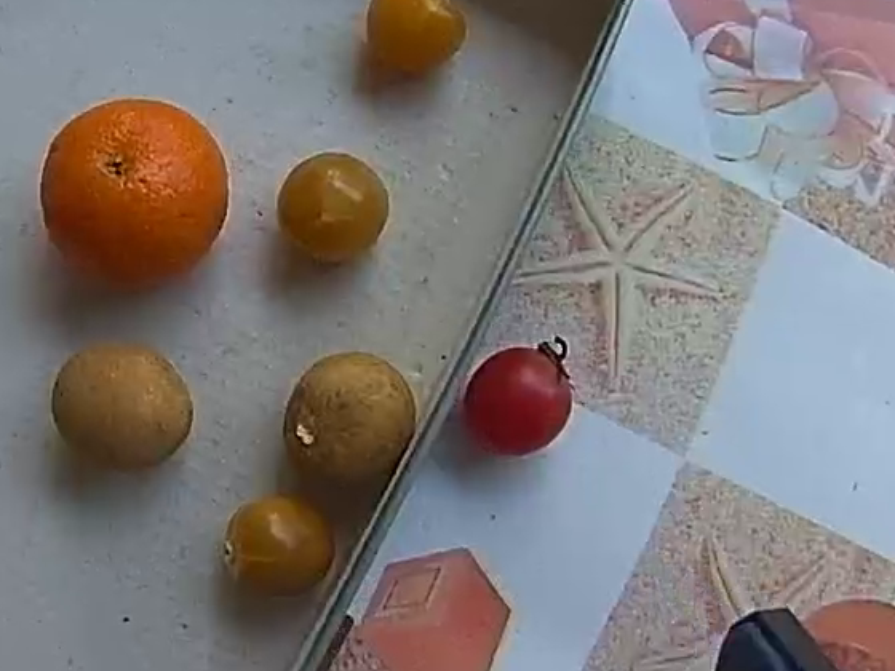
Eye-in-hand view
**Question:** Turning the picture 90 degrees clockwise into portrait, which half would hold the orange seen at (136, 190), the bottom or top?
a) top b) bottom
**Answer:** a

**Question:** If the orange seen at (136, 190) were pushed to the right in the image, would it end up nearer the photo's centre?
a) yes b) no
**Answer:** a

